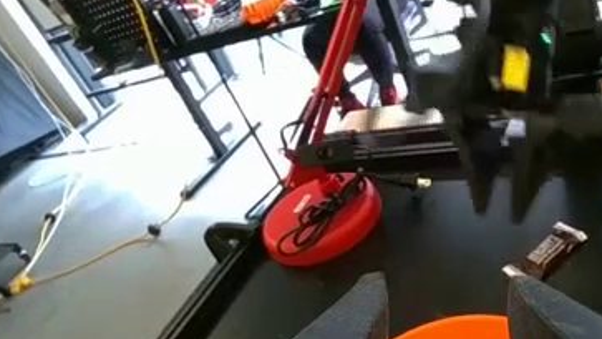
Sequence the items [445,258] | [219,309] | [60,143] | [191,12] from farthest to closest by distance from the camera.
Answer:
1. [60,143]
2. [191,12]
3. [219,309]
4. [445,258]

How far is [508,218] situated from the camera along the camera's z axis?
0.522 meters

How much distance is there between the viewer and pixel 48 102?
16.170 ft

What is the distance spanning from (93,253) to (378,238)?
2.744 metres

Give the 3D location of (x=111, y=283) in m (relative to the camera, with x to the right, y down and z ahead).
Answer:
(-0.887, 0.549, 2.691)

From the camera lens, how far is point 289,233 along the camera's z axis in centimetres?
61.1

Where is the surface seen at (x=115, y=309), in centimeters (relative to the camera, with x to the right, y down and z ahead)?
(-80.5, 62.3, 247.2)

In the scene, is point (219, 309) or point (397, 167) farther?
point (397, 167)

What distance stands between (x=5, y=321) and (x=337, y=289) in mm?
2810

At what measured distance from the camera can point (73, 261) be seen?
10.080 ft

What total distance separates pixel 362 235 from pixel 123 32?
213.6cm

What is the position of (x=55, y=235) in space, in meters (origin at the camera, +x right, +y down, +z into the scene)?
(-1.463, 0.408, 3.486)

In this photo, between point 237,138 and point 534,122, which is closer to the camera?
point 534,122

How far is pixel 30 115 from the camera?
4965 mm

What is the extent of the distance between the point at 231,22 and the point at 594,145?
6.394 ft

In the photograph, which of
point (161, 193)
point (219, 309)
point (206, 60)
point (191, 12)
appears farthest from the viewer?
point (206, 60)

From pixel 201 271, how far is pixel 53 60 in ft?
10.101

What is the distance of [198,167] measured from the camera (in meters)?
3.384

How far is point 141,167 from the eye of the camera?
12.482ft

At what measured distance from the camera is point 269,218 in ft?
2.223

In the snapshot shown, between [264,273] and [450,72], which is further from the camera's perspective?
[264,273]

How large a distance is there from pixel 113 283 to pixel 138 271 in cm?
13.2

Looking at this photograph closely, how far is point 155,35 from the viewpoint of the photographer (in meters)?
2.420
